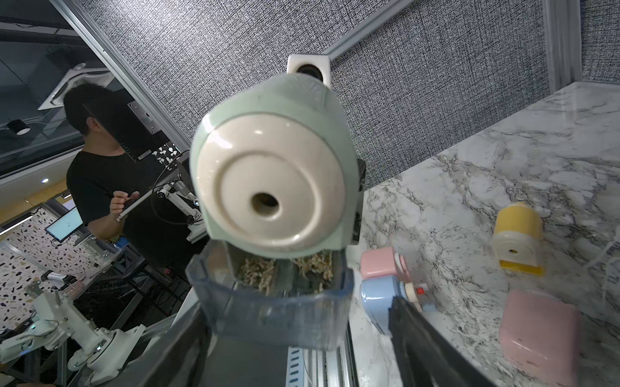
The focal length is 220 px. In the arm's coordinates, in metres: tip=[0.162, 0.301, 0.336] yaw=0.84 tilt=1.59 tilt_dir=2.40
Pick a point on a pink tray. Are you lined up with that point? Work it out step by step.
Pink tray: at (536, 334)
Going straight down, the gripper lands at: (303, 311)
Error right in the image ≈ 0.136 m
Error up in the image ≈ 0.080 m (measured parallel to the ground, though from here the point appears below the landing spot)
Image right, in the arm's axes = (cos(yaw), sin(yaw)) = (cos(0.84), sin(0.84)) = (0.667, 0.745)
Image up, in the arm's axes = (-sin(yaw), cos(yaw)) = (-0.745, 0.667)
Move = error right × image right + error up × image up = 0.136 × (0.667, 0.745) + 0.080 × (-0.745, 0.667) = (0.031, 0.155) m
Target = tip + move = (0.162, 0.301) + (0.031, 0.155) = (0.193, 0.456) m
Distance to move = √(0.031² + 0.155²) = 0.158 m
Lined up (within 0.02 m)? 0.158 ≥ 0.02, so no
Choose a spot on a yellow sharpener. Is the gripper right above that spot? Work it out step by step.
Yellow sharpener: at (519, 238)
Going straight down, the gripper lands at: (303, 311)
Error right in the image ≈ 0.201 m
Error up in the image ≈ 0.176 m
Image right, in the arm's axes = (cos(yaw), sin(yaw)) = (cos(0.84), sin(0.84)) = (0.667, 0.745)
Image up, in the arm's axes = (-sin(yaw), cos(yaw)) = (-0.745, 0.667)
Move = error right × image right + error up × image up = 0.201 × (0.667, 0.745) + 0.176 × (-0.745, 0.667) = (0.003, 0.267) m
Target = tip + move = (0.162, 0.301) + (0.003, 0.267) = (0.165, 0.568) m
Distance to move = √(0.003² + 0.267²) = 0.267 m
Lined up (within 0.02 m)? 0.267 ≥ 0.02, so no
